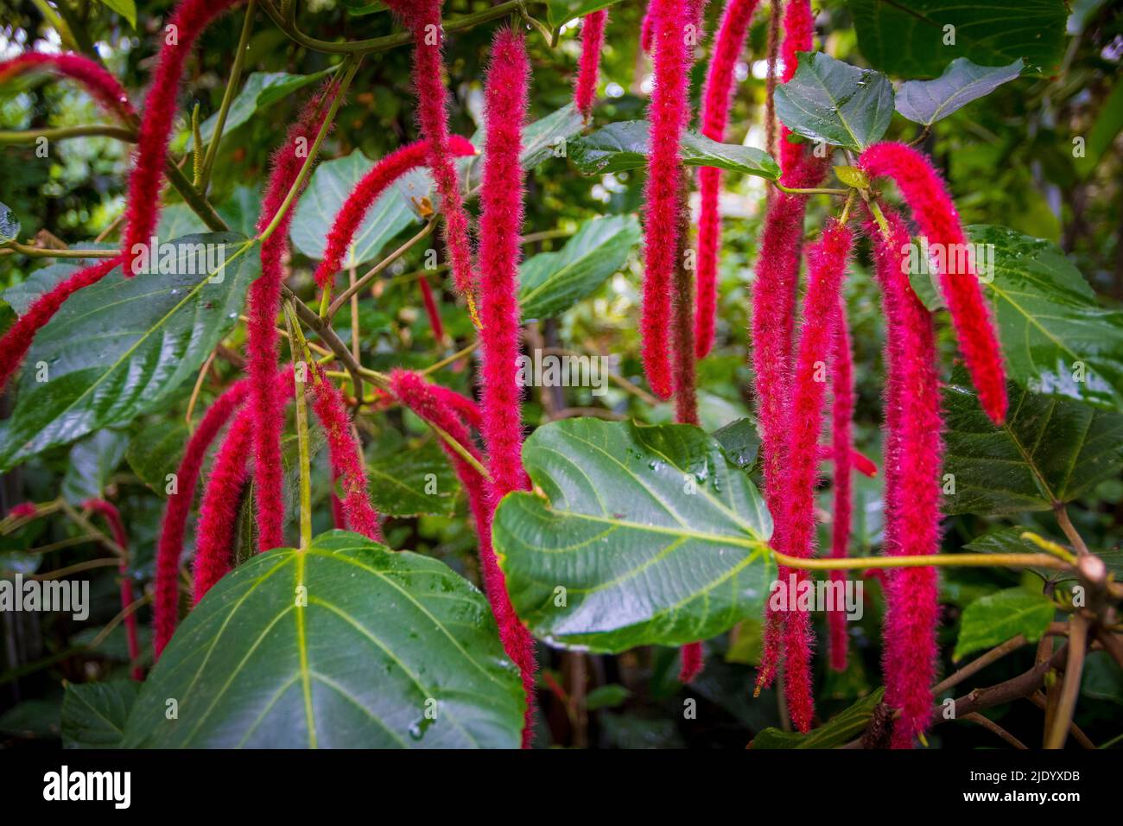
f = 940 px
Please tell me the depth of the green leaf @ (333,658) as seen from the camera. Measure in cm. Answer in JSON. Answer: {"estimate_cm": 31.5}
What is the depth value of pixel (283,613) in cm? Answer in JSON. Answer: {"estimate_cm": 33.3}
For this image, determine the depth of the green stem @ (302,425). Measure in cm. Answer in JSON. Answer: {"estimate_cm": 39.6}
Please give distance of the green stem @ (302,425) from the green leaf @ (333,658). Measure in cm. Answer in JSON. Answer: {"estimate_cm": 11.7}
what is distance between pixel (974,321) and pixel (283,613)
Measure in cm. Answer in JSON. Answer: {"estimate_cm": 25.2}
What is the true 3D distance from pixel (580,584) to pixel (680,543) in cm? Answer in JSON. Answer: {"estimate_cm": 4.3}
